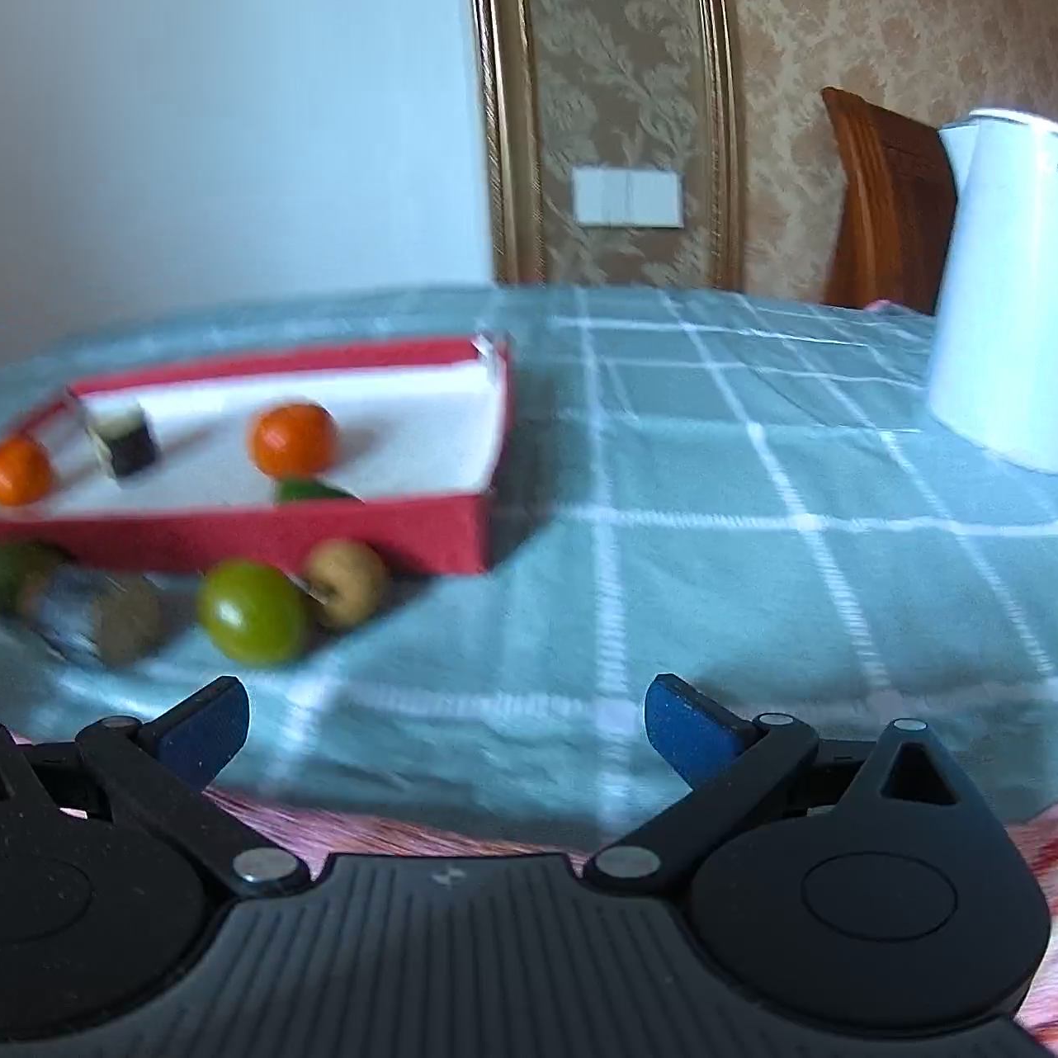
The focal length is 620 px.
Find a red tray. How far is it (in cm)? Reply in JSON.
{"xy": [419, 411], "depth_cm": 34.8}
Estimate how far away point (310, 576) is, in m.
0.198
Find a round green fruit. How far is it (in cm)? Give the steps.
Location: (249, 609)
Edges: (253, 561), (253, 664)
Size in pixels = 664 - 561 = 103 px
Physical size ≈ 3.2 cm
Depth = focal length × physical size / size in pixels = 620 × 3.2 / 103 = 19.3 cm
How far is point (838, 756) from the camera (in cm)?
7.7
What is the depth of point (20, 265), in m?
0.815
